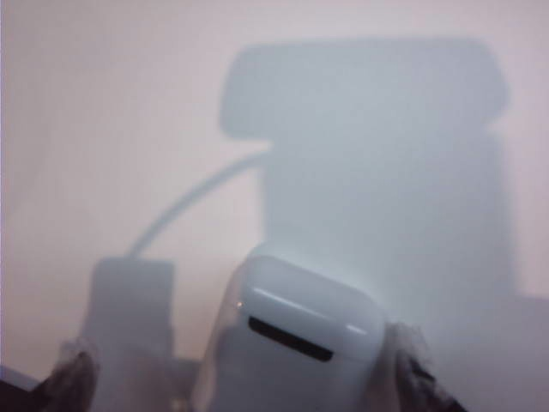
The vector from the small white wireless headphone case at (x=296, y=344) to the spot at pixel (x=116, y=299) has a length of 7.1cm.
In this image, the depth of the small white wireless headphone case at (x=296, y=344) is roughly 10.1cm.
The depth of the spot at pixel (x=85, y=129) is 14.2cm.
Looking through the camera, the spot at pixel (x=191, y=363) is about 12.9cm away.
